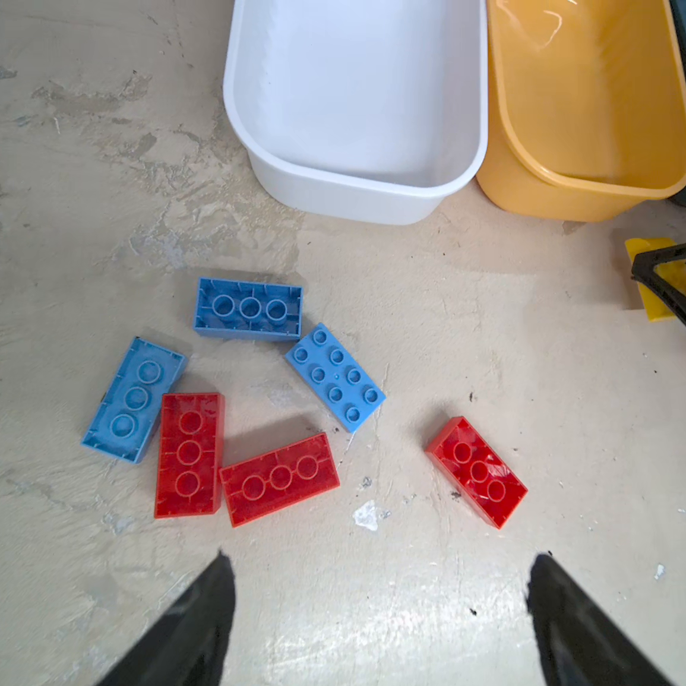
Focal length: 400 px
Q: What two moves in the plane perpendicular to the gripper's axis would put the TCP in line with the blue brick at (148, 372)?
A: 13.8 cm left; 3.5 cm down
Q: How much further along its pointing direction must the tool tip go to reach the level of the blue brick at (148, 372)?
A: 15.0 cm
